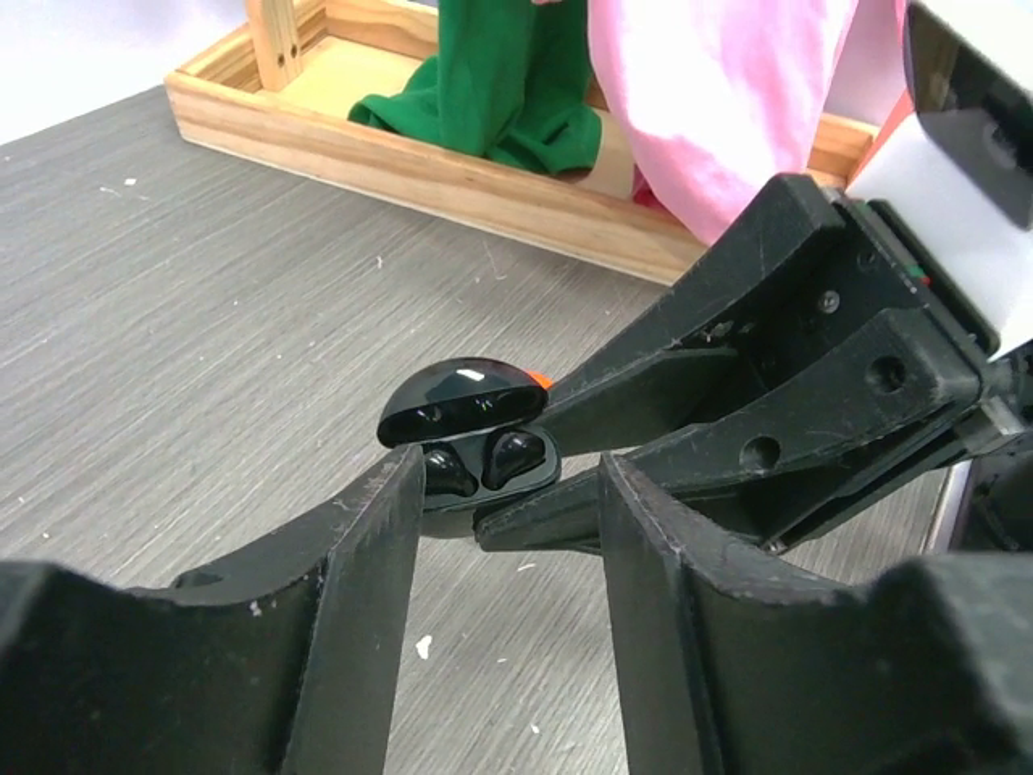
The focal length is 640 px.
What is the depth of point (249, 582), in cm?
7.0
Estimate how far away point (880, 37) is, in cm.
52.5
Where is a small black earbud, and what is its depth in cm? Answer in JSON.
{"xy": [514, 452], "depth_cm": 16.9}
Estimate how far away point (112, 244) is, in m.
0.439
